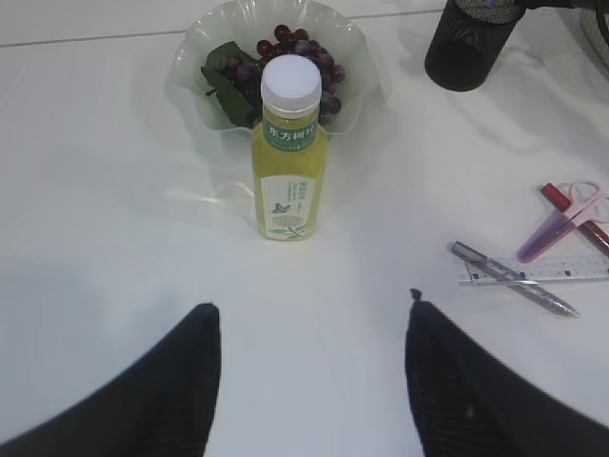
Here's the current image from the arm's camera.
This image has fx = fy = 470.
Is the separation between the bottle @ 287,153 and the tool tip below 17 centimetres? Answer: no
